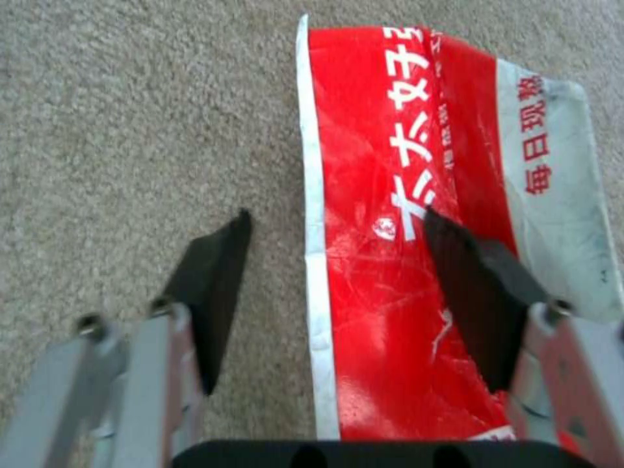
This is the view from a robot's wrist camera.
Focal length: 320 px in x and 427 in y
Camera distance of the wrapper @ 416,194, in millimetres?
The range from the camera to the wrapper @ 416,194 is 128 millimeters.
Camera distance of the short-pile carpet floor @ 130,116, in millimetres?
The range from the camera to the short-pile carpet floor @ 130,116 is 121 millimeters.
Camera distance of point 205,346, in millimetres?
The range from the camera to point 205,346 is 82 millimeters.
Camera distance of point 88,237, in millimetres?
The range from the camera to point 88,237 is 106 millimeters.
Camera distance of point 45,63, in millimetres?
The range from the camera to point 45,63 is 116 millimeters.
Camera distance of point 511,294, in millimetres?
The range from the camera to point 511,294 is 82 millimeters.
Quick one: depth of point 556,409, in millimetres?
The estimated depth of point 556,409 from the camera is 70 millimeters.
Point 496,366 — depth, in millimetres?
Point 496,366 is at a depth of 87 millimeters.
